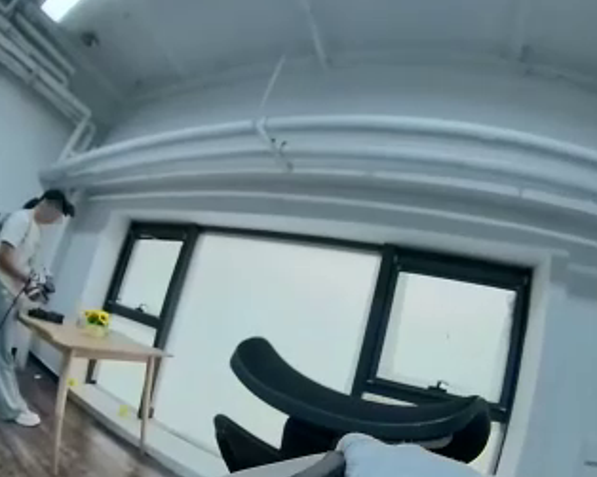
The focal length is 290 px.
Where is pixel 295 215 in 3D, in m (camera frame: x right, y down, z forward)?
(-0.018, -0.143, 1.825)

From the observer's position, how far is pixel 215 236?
2430mm

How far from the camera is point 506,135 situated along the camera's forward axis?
3.283ft

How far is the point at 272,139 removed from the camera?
153.6 cm

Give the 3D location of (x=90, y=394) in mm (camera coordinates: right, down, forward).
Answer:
(-1893, 1245, 2035)

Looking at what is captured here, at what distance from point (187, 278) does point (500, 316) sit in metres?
2.34

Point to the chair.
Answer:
(329, 396)

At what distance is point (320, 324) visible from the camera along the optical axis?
70.16 inches

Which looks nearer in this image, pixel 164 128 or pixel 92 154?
pixel 92 154

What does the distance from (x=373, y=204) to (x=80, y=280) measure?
105.87 inches

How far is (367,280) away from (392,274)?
0.17 meters

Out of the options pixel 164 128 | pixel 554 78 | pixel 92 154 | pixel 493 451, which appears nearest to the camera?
pixel 493 451

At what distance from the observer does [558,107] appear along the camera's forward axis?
54.79 inches

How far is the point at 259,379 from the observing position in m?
0.28

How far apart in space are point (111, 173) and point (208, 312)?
151.1 centimetres

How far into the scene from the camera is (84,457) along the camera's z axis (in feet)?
3.98

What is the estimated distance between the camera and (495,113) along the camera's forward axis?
1513 mm

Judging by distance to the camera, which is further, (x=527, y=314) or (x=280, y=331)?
(x=280, y=331)
